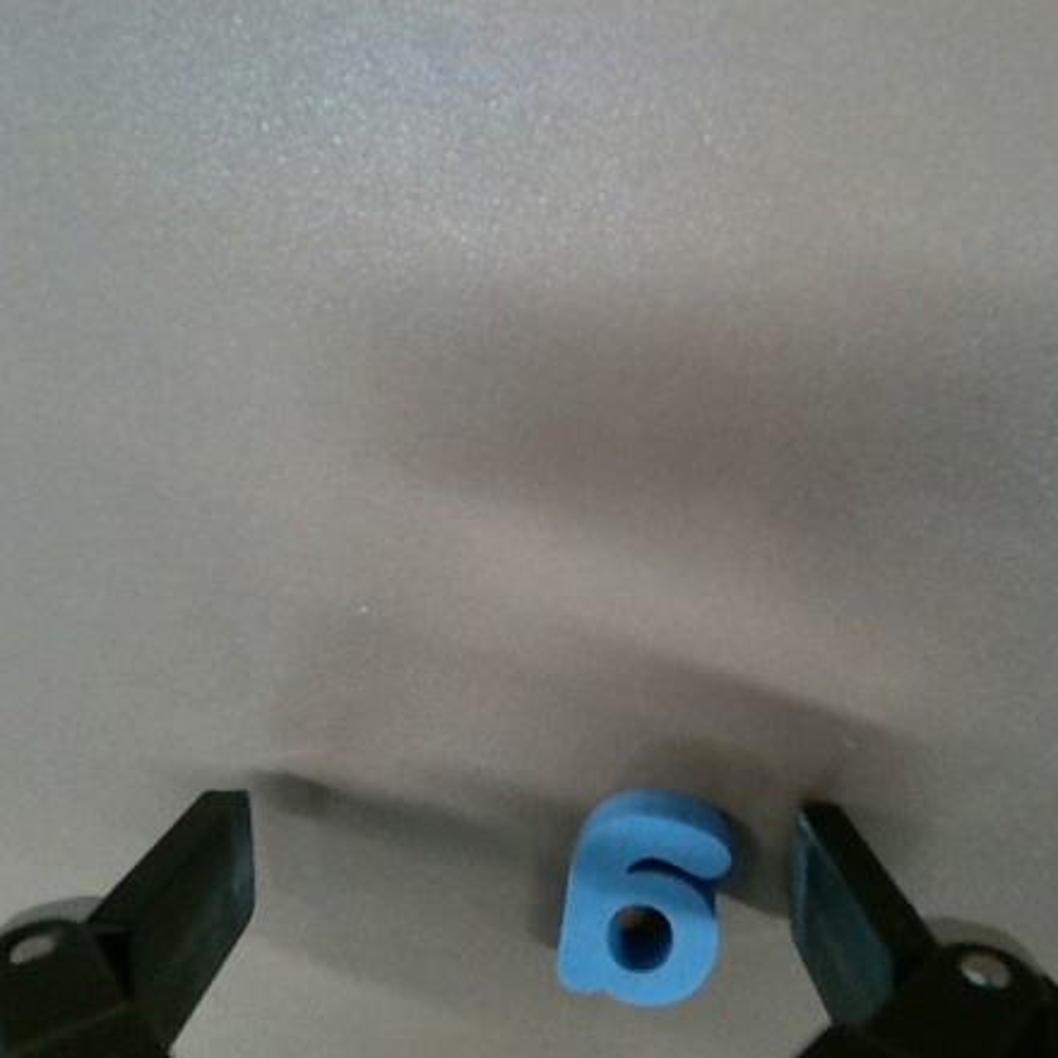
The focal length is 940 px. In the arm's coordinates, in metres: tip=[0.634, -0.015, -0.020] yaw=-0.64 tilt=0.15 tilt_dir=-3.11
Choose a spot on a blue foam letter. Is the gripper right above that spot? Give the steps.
Blue foam letter: at (655, 847)
Where the gripper would land: (526, 843)
Error right in the picture ≈ 0.024 m
Error up in the picture ≈ 0.015 m
Picture right, in the arm's axes = (cos(yaw), sin(yaw)) = (cos(-0.64), sin(-0.64)) = (0.802, -0.597)
Picture up, in the arm's axes = (-sin(yaw), cos(yaw)) = (0.597, 0.802)
Move = error right · picture right + error up · picture up = 0.024 · (0.802, -0.597) + 0.015 · (0.597, 0.802) = (0.028, -0.002) m
Target = tip + move = (0.634, -0.015) + (0.028, -0.002) = (0.662, -0.017) m
Length of the move = √(0.028² + (-0.002)²) = 0.028 m
Lined up (within 0.02 m)? 0.028 ≥ 0.02, so no
